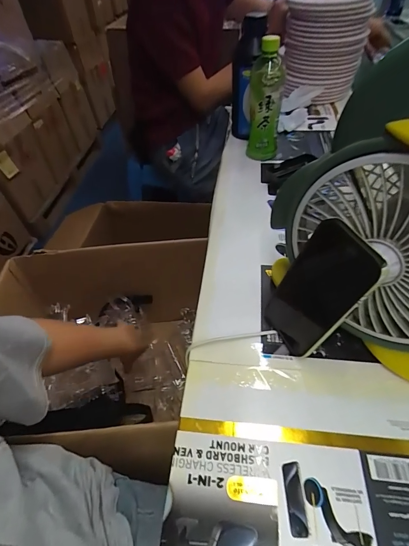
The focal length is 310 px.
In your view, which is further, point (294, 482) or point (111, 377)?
point (111, 377)

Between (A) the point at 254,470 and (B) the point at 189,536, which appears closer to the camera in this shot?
(B) the point at 189,536

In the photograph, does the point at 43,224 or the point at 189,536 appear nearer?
the point at 189,536

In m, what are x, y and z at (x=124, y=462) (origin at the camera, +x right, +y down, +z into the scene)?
(-0.114, 0.269, 0.434)

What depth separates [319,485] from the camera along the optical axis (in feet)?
0.888

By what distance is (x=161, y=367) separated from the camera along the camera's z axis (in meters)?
0.775

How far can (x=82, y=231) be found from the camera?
1297 millimetres

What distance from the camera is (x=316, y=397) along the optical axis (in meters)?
0.322

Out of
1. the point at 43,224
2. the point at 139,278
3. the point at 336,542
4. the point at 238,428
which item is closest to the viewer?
the point at 336,542

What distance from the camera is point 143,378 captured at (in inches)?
29.57

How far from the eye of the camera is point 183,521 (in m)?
0.259

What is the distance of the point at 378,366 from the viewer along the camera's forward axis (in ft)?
1.107

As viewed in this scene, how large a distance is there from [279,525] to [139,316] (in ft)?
1.929

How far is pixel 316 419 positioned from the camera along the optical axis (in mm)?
308

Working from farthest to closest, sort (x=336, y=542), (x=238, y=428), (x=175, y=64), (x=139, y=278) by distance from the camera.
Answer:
(x=175, y=64) → (x=139, y=278) → (x=238, y=428) → (x=336, y=542)

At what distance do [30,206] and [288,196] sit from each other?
1664 mm

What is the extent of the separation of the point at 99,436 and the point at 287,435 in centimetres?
27.3

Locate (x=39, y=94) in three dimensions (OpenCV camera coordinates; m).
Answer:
(-0.924, -1.000, 1.717)

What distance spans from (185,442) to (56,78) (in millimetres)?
2160

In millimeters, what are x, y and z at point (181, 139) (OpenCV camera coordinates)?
(-76, -439, 1012)

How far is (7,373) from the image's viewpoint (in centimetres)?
28.5

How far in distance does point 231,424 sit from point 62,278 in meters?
0.566
